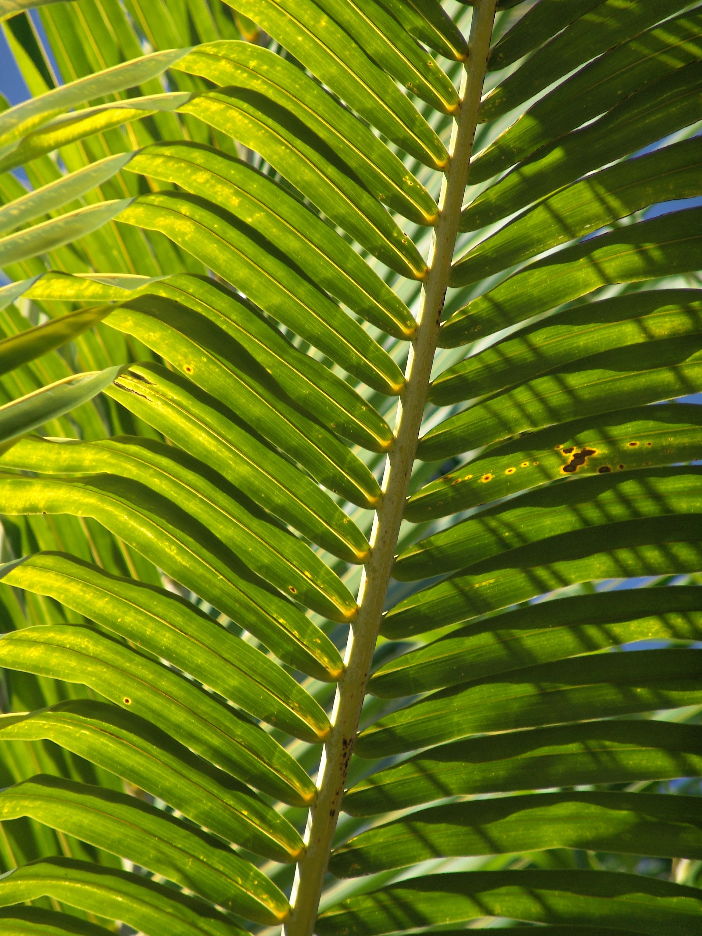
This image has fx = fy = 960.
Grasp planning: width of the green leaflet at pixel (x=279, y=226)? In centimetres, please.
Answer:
4.2 cm
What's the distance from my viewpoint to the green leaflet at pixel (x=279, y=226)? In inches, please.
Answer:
32.7 in
